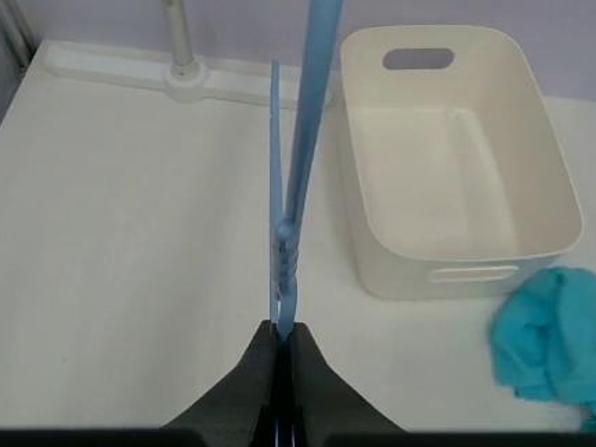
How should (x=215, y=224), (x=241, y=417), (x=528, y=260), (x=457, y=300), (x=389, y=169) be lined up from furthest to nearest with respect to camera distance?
(x=389, y=169)
(x=215, y=224)
(x=457, y=300)
(x=528, y=260)
(x=241, y=417)

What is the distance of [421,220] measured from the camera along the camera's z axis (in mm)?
618

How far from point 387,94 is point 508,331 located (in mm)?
324

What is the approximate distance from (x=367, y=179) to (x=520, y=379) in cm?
27.8

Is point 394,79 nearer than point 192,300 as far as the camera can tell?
No

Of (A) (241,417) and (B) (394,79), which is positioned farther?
(B) (394,79)

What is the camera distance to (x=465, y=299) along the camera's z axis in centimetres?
56.8

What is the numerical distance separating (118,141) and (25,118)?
4.97 inches

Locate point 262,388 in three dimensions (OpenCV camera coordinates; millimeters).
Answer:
(-7, 30, 96)

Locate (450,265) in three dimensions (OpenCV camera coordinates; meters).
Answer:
(0.134, 0.037, 0.476)

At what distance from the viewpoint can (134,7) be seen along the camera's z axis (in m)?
0.692

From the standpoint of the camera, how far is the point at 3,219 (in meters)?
0.600

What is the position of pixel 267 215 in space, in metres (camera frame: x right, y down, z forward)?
(-0.035, -0.008, 0.616)

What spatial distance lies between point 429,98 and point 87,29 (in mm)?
456

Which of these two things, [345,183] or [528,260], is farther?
[345,183]

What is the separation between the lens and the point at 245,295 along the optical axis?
1.840 ft

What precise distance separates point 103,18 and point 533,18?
1.732 ft

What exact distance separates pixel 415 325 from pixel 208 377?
21.6 centimetres

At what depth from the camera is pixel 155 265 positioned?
0.576 meters

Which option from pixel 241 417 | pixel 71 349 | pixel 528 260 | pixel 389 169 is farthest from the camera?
pixel 389 169

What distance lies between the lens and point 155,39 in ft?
2.394

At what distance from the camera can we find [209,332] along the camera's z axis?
537mm

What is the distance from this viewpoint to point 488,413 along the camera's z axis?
0.504 metres
